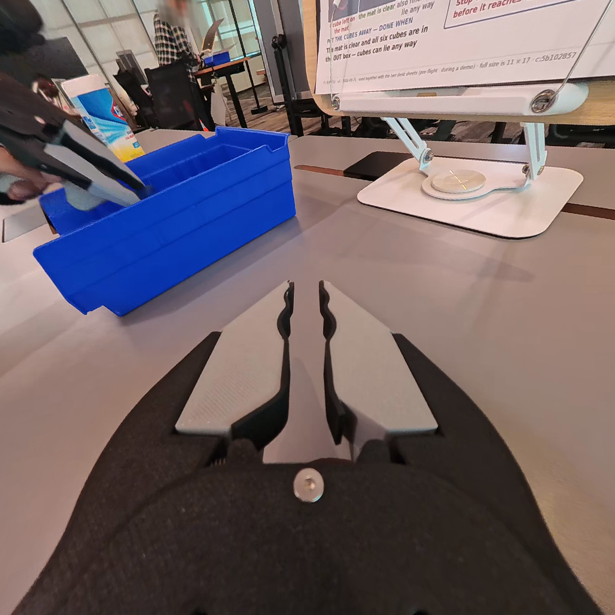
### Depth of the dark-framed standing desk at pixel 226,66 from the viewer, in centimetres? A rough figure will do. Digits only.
334

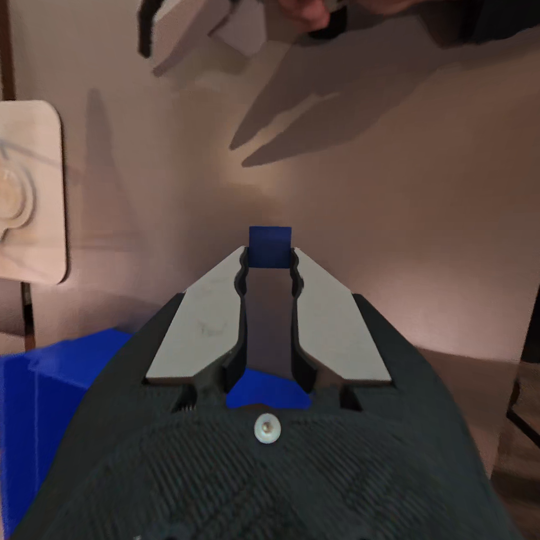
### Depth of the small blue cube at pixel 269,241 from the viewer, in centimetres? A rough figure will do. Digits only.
13

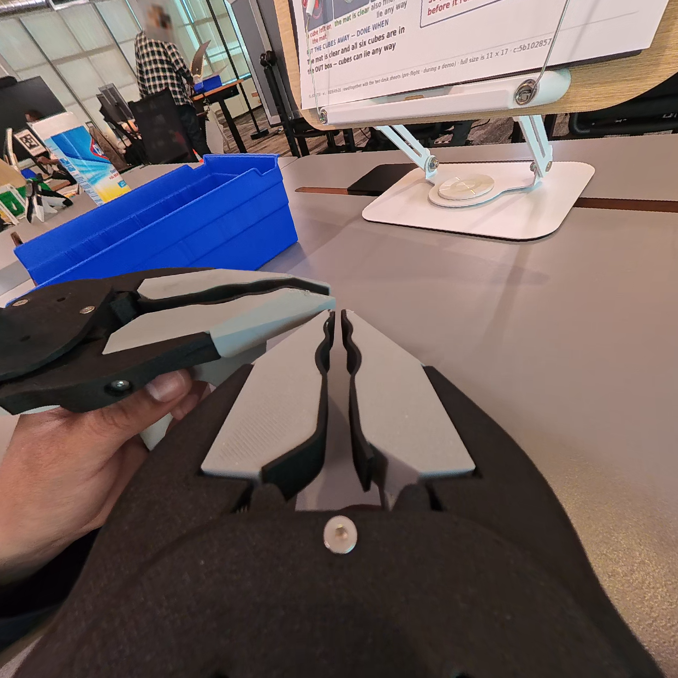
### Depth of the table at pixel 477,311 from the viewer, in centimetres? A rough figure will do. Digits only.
22

